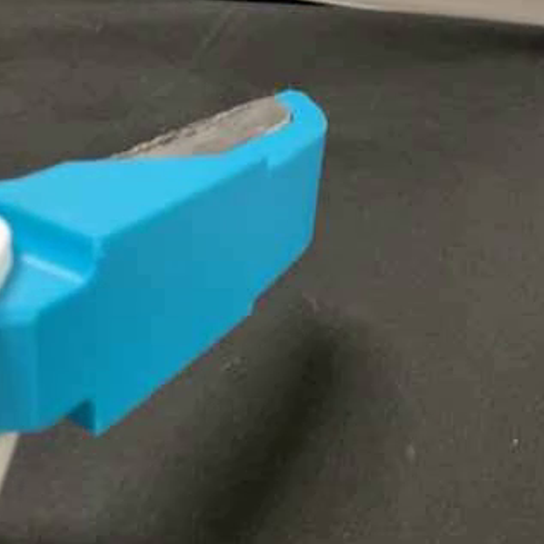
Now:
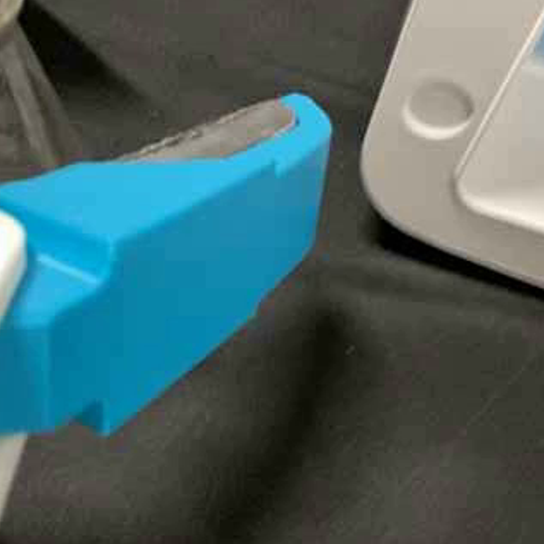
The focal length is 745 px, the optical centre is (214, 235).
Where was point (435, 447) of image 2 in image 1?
[165, 76]
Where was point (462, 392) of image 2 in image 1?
[182, 47]
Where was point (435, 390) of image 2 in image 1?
[163, 48]
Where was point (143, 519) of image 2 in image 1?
out of view
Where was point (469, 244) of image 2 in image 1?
out of view
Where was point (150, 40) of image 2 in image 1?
out of view
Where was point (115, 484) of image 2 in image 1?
out of view
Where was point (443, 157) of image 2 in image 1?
out of view
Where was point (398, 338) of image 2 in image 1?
[134, 25]
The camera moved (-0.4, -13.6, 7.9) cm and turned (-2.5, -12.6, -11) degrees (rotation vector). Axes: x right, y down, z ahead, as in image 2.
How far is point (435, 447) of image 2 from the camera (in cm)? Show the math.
In image 1: (165, 76)
Lens distortion: small
Without the rotation = (165, 76) rotated by (2.5, 12.6, 11) degrees = (365, 49)
Shift in y = 49 - 447 = -398 px
Pixels from centre = 49 - 235 = -186 px
Depth = (focal length * move down - pixels from centre * move ahead) / shift = (745 * (-13.6) - (-186) * 7.9) / (-398) = (-10132 - (-1469.4)) / (-398) = -8662.6 / (-398) = 21.8 cm
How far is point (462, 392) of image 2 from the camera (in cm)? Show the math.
In image 1: (182, 47)
Lens distortion: small
Without the rotation = (182, 47) rotated by (2.5, 12.6, 11) degrees = (388, 21)
Shift in y = 21 - 392 = -371 px
Pixels from centre = 21 - 235 = -214 px
Depth = (focal length * move down - pixels from centre * move ahead) / shift = (745 * (-13.6) - (-214) * 7.9) / (-371) = (-10132 - (-1690.6)) / (-371) = -8441.4 / (-371) = 22.8 cm
